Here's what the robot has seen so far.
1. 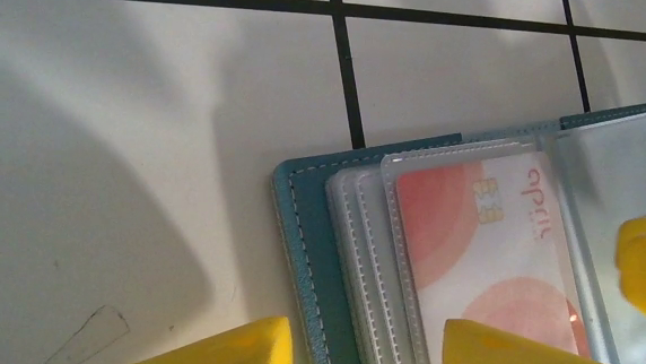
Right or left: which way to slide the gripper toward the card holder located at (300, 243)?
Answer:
Left.
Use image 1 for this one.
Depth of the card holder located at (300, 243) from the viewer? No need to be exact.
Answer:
10cm.
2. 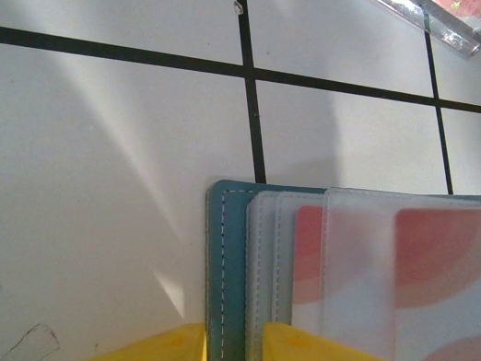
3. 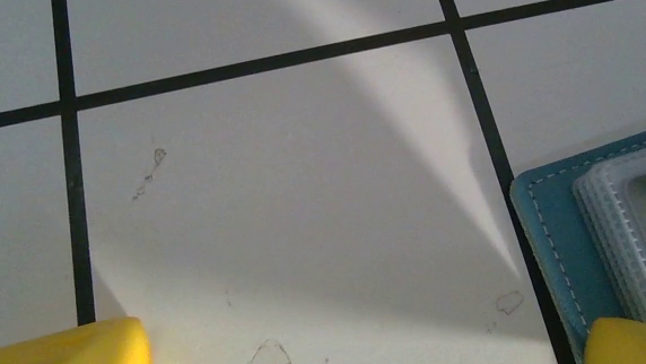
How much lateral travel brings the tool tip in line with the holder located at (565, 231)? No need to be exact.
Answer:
5cm right.
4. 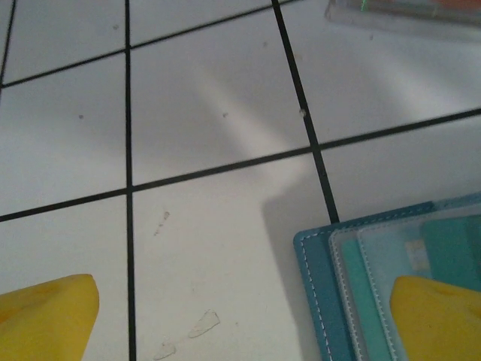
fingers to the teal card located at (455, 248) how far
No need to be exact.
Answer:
8cm.
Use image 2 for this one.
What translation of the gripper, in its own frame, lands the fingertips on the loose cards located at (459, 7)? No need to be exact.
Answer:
10cm right / 8cm up / 11cm forward.
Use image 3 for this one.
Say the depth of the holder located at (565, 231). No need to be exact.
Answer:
10cm.
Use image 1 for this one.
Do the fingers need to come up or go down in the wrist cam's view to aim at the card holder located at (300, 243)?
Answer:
Up.
